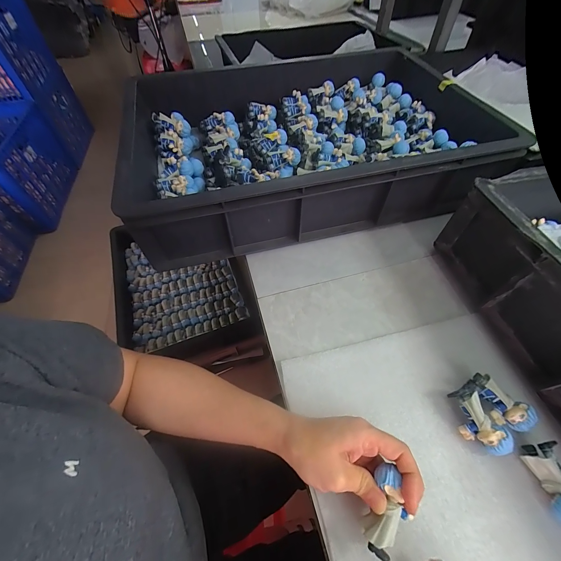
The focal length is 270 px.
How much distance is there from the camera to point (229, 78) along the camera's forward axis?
56.0 cm

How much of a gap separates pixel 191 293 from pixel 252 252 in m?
0.59

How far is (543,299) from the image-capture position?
0.28 meters

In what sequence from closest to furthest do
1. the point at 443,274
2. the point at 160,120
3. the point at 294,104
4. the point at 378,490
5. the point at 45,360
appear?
1. the point at 45,360
2. the point at 378,490
3. the point at 443,274
4. the point at 160,120
5. the point at 294,104

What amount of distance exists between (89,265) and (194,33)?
1404 mm

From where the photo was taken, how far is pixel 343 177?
343 millimetres

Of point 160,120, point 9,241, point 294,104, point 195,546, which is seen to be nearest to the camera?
point 195,546

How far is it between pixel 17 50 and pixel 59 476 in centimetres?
243.4

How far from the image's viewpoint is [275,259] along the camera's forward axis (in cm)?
41.9

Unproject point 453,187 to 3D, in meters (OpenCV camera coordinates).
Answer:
(0.273, -0.147, 0.423)

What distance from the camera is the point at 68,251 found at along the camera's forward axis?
5.142 ft

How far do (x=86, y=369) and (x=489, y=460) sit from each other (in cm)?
38.7

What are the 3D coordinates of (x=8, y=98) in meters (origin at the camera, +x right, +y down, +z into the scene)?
(-1.558, -1.040, 1.537)

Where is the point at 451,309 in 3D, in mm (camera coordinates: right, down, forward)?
(233, 39, 365)

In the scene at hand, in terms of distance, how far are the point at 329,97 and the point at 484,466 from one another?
67.1 cm

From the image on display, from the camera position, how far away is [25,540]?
0.14 metres

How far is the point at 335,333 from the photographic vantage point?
34.8 centimetres

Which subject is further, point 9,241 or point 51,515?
point 9,241

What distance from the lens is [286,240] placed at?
429 mm

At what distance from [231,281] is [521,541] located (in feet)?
2.77

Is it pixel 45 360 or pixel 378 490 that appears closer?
pixel 45 360

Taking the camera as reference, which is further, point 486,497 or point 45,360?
point 486,497

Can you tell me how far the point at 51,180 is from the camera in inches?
64.35
